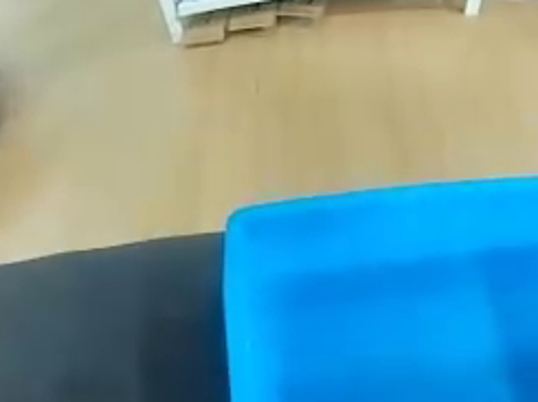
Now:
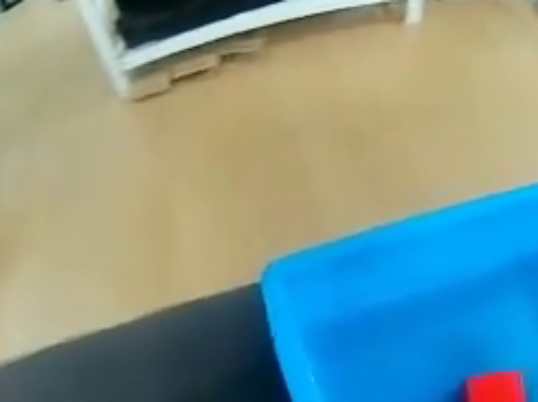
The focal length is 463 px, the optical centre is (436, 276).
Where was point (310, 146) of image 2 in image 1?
[347, 118]
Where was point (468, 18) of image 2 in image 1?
[526, 20]
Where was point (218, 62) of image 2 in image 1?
[274, 22]
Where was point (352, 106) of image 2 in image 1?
[395, 86]
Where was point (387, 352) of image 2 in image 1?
[339, 315]
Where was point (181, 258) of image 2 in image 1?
[202, 204]
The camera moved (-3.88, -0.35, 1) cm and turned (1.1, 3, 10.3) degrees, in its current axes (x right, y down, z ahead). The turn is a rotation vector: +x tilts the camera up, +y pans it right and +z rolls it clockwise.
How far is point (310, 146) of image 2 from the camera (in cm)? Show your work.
Match in image 1: (347, 118)
Lens distortion: too large to triangulate
Estimated depth ≈ 121.9 cm
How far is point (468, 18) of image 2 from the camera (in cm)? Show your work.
Match in image 1: (526, 20)
Lens distortion: too large to triangulate
Estimated depth ≈ 157.6 cm
